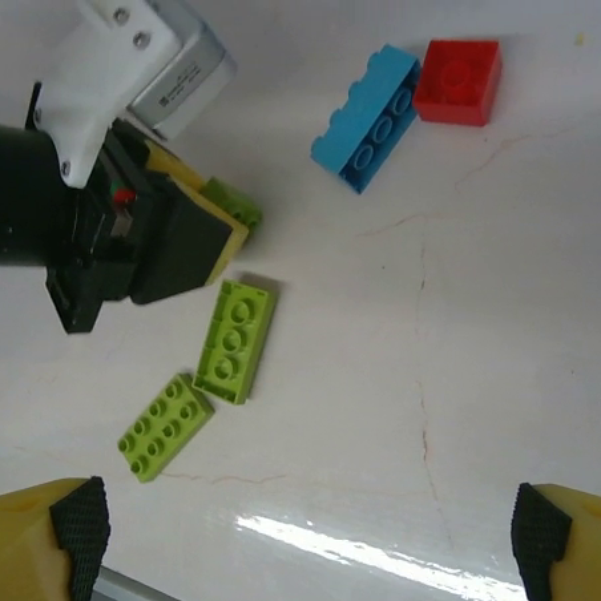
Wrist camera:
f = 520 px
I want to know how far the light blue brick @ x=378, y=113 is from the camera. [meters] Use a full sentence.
The light blue brick @ x=378, y=113 lies at roughly 0.241 m from the camera.
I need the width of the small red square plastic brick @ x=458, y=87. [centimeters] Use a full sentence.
A grasp on the small red square plastic brick @ x=458, y=87 requires a jaw opening of about 3.5 cm.
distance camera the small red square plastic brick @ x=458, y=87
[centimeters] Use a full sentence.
Looking through the camera, the small red square plastic brick @ x=458, y=87 is about 23.5 cm away.
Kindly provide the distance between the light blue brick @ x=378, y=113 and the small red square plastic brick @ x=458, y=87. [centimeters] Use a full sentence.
The small red square plastic brick @ x=458, y=87 lies at a distance from the light blue brick @ x=378, y=113 of about 3.7 cm.
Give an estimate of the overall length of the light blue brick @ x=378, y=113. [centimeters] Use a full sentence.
In real life, the light blue brick @ x=378, y=113 is about 6.4 cm long.
